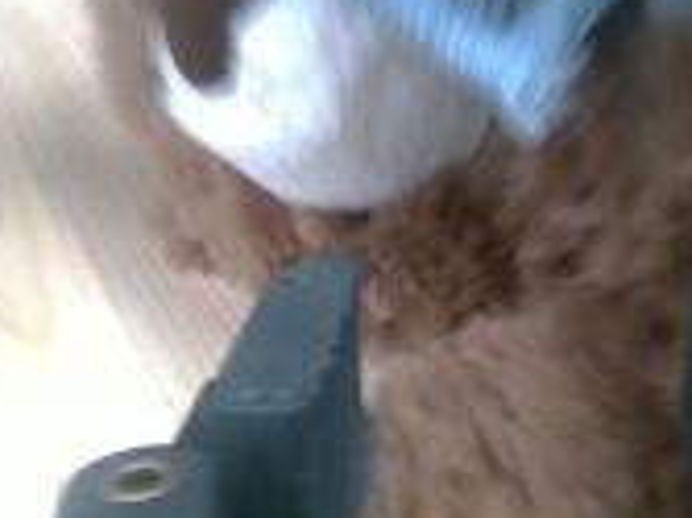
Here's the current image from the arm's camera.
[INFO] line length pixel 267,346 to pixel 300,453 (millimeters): 16
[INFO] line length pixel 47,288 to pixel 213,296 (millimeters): 38
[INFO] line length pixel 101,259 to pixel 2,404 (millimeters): 37
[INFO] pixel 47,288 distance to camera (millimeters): 198
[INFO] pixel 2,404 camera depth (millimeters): 180
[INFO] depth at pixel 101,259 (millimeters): 200
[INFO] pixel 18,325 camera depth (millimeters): 192
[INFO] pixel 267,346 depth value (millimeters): 90
